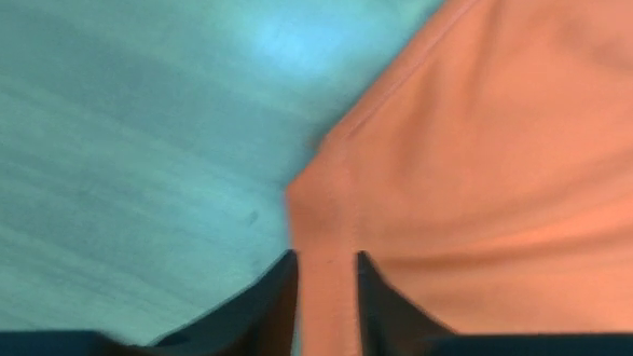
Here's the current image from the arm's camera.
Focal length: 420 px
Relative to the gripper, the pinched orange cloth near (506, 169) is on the right.
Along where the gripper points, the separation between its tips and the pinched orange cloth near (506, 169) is 1.8 in.
